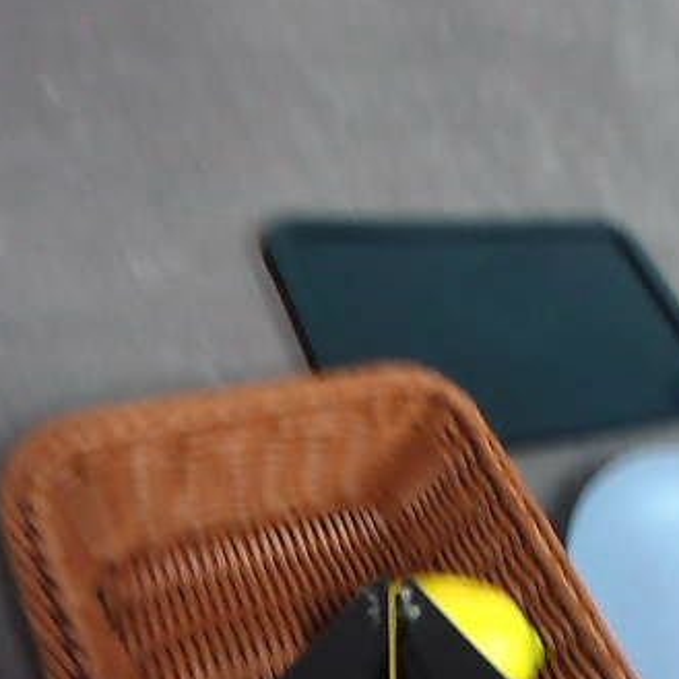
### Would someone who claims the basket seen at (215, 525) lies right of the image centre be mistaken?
Yes

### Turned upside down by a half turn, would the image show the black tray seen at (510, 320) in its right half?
No

